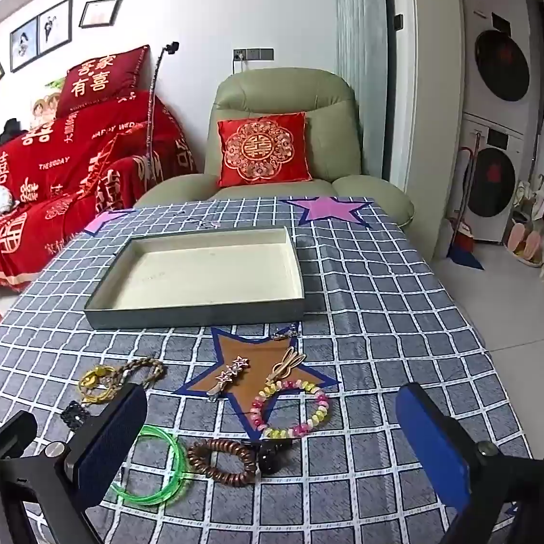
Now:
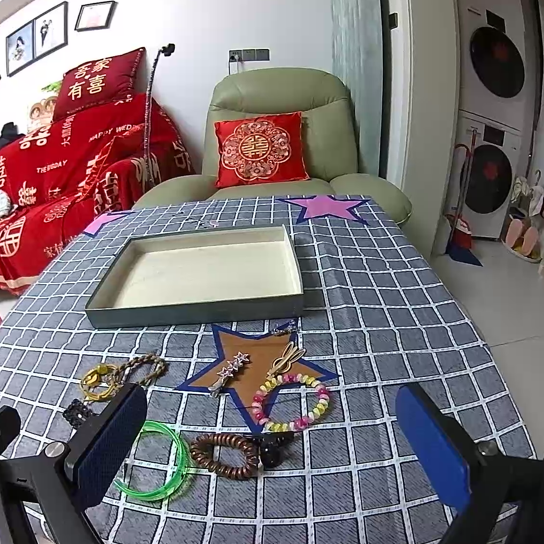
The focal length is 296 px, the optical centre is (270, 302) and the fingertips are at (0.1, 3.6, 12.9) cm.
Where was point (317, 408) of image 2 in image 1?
[316, 415]
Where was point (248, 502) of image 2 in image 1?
[245, 508]
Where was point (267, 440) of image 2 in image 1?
[265, 446]
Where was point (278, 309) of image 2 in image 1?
[279, 313]
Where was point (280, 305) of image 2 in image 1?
[280, 309]
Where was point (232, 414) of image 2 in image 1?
[230, 419]
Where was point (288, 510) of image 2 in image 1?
[285, 517]
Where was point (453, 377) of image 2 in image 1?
[454, 385]
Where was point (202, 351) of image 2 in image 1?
[201, 354]
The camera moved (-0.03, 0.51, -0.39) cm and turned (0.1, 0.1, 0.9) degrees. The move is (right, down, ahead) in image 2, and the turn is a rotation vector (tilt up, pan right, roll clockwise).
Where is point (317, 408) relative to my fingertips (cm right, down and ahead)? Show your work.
In image 1: (316, 415)
Lens distortion: small
Without the rotation = (316, 415) rotated by (-0.1, -0.1, -0.9) degrees = (317, 415)
Disparity in y = 415 - 408 = 7 px, too small to triangulate
Depth ≈ 25.5 cm
Right of the camera ≈ 4.3 cm
Down from the camera ≈ 9.7 cm
Offset = (right, down, depth) - fingertips = (4.3, 9.7, 25.5) - (0.1, 3.6, 12.9) = (4.2, 6.1, 12.6) cm
Between the fingers? no
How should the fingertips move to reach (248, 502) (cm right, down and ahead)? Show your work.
In image 1: (245, 508)
Lens distortion: too large to triangulate
Depth ≈ 19.6 cm
Right of the camera ≈ -1.7 cm
Down from the camera ≈ 16.0 cm
Offset = (right, down, depth) - fingertips = (-1.7, 16.0, 19.6) - (0.1, 3.6, 12.9) = (-1.8, 12.4, 6.7) cm
Between the fingers? no
